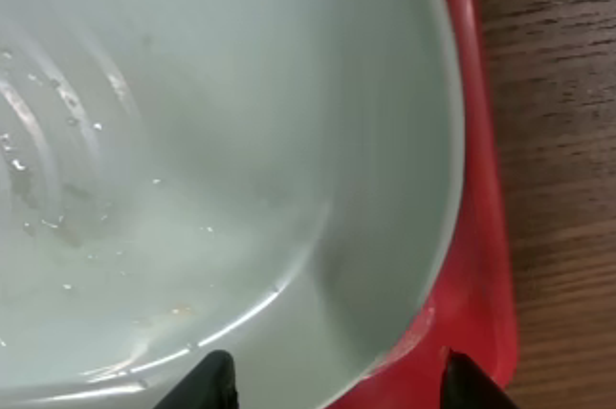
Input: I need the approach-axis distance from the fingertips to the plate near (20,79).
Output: ~12 mm
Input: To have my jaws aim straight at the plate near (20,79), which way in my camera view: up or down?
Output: Up
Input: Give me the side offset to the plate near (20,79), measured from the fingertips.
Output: Left 45 mm
